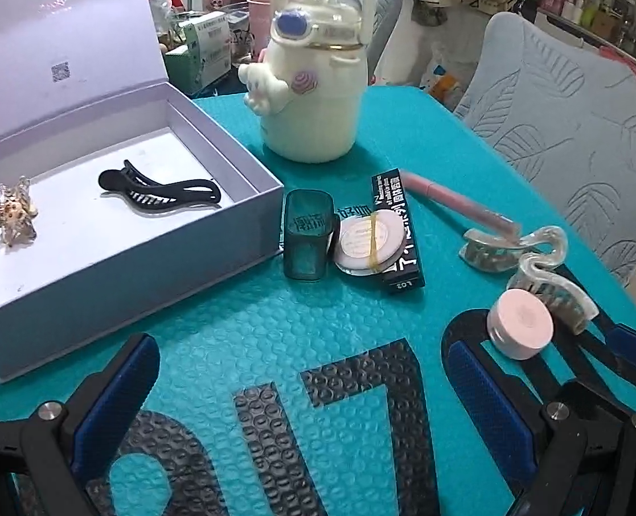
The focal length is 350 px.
In terms of distance from the camera, does the surface at x=48, y=195 exceed the surface at x=148, y=150? -> No
In terms of distance from the camera, does the surface at x=299, y=41 exceed the surface at x=242, y=436? -> Yes
In terms of distance from the camera, does the surface at x=532, y=215 exceed the surface at x=53, y=176? -> Yes
How far off is the surface at x=48, y=195 from the surface at x=148, y=150 (cm)? -> Approx. 11.2 centimetres
